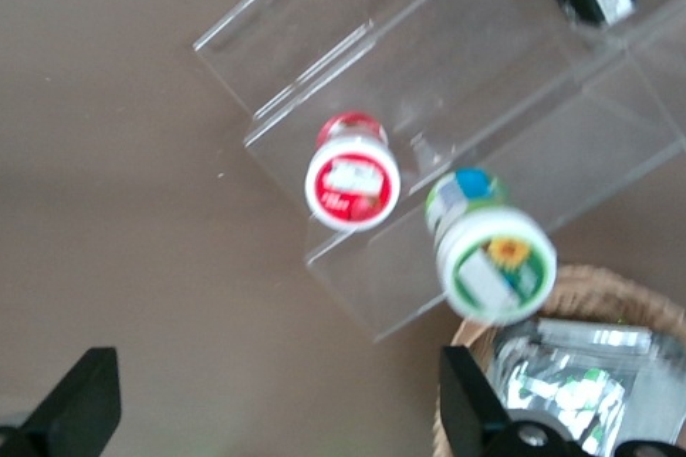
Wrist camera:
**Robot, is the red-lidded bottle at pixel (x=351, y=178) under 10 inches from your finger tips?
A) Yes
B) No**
A

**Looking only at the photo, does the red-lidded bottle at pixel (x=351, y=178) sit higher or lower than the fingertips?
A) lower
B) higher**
B

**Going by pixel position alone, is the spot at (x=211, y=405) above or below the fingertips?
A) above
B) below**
B

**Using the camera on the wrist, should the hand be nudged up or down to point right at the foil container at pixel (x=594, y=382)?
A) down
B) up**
A

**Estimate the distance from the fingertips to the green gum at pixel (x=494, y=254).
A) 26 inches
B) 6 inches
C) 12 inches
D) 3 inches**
B

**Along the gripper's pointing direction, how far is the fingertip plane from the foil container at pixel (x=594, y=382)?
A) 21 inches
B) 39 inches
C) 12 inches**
C

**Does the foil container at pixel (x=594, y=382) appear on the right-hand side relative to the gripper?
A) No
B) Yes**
B

